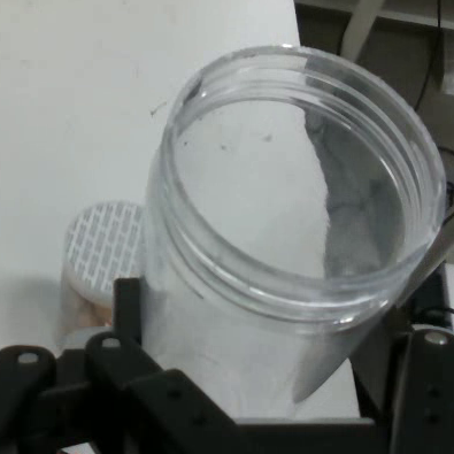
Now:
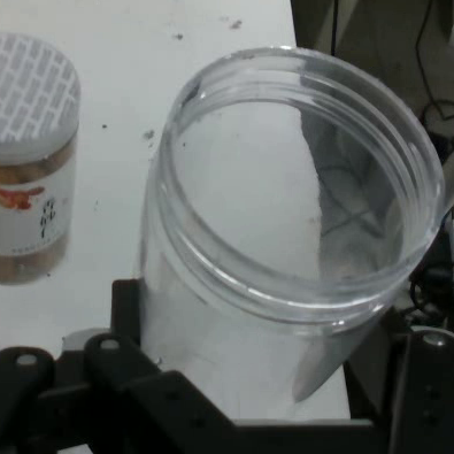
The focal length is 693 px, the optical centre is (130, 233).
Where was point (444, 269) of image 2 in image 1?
[437, 310]
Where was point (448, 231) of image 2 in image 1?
[442, 274]
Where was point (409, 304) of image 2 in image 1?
hidden
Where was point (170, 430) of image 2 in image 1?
on the gripper
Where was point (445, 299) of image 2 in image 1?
hidden
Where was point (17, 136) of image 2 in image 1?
hidden
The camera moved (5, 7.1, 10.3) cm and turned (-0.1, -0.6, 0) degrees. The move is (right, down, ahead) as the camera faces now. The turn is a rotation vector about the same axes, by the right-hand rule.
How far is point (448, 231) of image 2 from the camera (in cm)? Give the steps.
Match in image 1: (442, 274)
Lens distortion: small
With the camera's turn undone = (442, 274) rotated by (0.1, 0.6, 0) degrees = (451, 273)
Shift in y = 273 − 231 = 42 px
Pixels from centre = 273 − 233 = 40 px
Depth = (focal length × move down − pixels from centre × move ahead) ÷ shift = (693 × 7.1 − 40 × 10.3) ÷ 42 = (4920.3 − 412) ÷ 42 = 4508.3 ÷ 42 = 107.3 cm
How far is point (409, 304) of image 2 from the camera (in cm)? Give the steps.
Match in image 1: hidden, so can't triangulate
Depth by eye ≈ 103.0 cm
